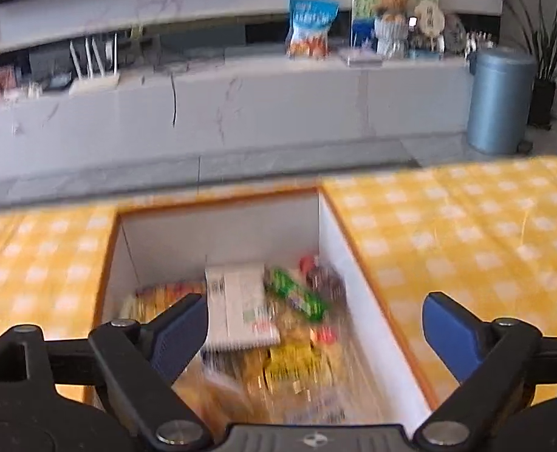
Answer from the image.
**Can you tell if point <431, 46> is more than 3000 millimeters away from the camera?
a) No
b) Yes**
a

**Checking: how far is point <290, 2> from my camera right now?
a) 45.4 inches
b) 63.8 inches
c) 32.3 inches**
b

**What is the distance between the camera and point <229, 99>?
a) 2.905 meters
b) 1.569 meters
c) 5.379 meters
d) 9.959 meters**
b

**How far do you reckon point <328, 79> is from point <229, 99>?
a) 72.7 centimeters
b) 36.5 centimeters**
b

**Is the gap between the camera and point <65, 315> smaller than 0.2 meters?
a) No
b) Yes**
a

